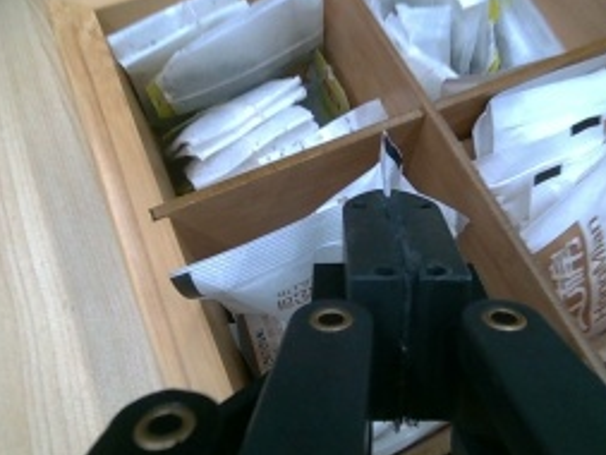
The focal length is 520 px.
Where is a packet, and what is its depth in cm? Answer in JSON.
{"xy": [255, 46], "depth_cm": 15.9}
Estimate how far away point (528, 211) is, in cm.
13.7
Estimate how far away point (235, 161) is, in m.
0.15
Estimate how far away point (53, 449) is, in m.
0.16
